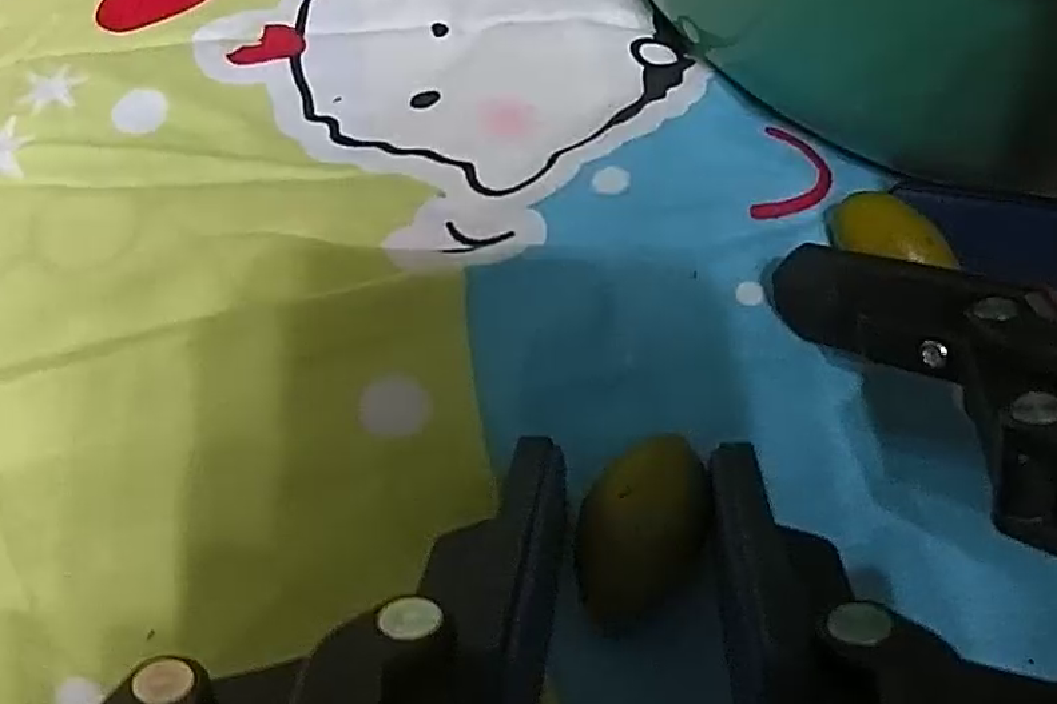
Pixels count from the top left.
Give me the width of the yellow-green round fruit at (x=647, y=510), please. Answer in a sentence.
Width-wise, the yellow-green round fruit at (x=647, y=510) comes in at 0.9 inches.
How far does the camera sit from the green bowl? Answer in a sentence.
The scene depth at the green bowl is 5.9 inches.
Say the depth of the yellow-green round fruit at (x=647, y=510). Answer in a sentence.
Looking through the camera, the yellow-green round fruit at (x=647, y=510) is about 4.4 inches away.
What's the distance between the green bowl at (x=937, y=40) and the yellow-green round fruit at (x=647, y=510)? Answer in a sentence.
The straight-line distance between the green bowl at (x=937, y=40) and the yellow-green round fruit at (x=647, y=510) is 4.1 inches.
